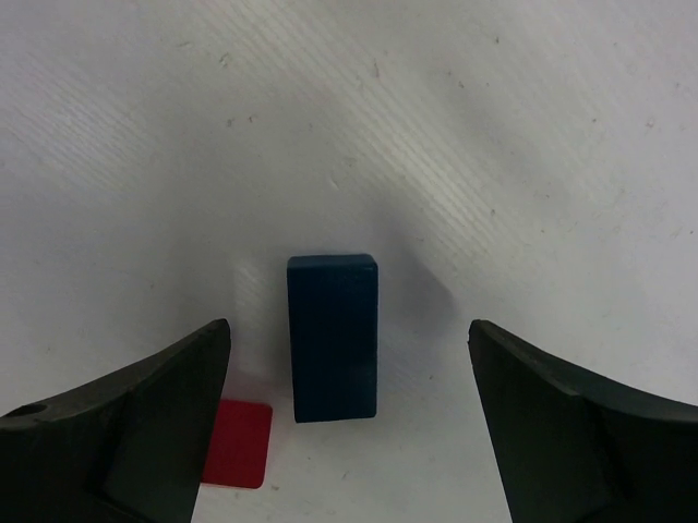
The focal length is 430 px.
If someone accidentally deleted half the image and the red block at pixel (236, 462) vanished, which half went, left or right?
Left.
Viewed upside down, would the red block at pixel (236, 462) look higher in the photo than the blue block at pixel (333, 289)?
Yes.
